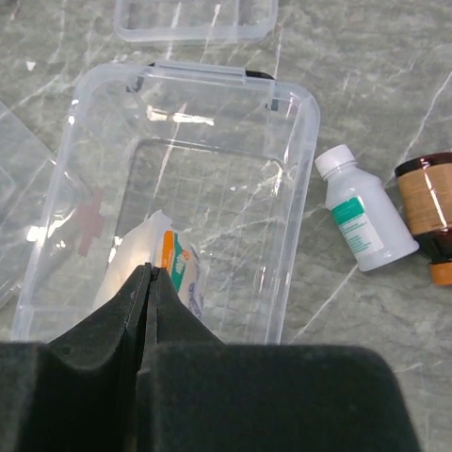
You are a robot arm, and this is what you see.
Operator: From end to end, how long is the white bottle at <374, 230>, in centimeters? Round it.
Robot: 10 cm.
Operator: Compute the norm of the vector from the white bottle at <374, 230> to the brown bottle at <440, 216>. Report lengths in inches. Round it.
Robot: 2 in.
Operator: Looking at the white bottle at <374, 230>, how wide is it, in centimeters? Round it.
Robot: 4 cm.
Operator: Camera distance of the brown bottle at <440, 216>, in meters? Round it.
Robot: 0.30 m.
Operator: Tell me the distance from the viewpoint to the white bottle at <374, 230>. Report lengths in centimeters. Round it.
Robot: 31 cm.
